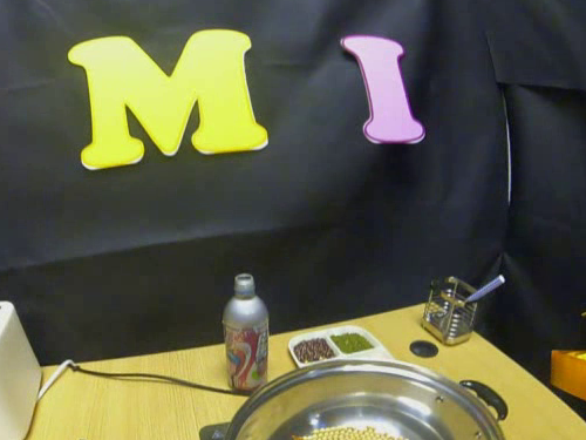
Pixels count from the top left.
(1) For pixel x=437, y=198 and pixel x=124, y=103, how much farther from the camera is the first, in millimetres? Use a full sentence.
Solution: From the camera, pixel x=437, y=198 is more distant than pixel x=124, y=103 by 310 millimeters.
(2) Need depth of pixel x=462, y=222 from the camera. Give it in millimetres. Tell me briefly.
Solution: By my estimate, pixel x=462, y=222 is 855 millimeters from the camera.
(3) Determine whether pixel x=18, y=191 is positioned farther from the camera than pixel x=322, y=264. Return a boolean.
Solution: False
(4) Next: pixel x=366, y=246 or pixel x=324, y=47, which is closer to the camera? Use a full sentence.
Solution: Of pixel x=324, y=47 and pixel x=366, y=246, the one nearer the lens is pixel x=324, y=47.
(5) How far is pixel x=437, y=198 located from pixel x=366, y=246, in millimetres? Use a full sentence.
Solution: A string stretched from pixel x=437, y=198 to pixel x=366, y=246 would measure 232 millimeters.
